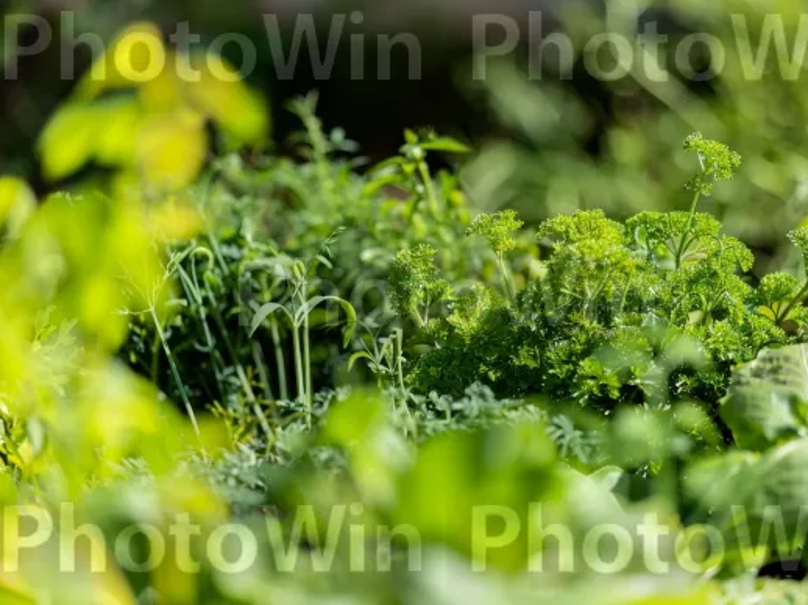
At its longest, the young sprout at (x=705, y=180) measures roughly 0.09 m.
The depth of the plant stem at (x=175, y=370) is 1.33 m.
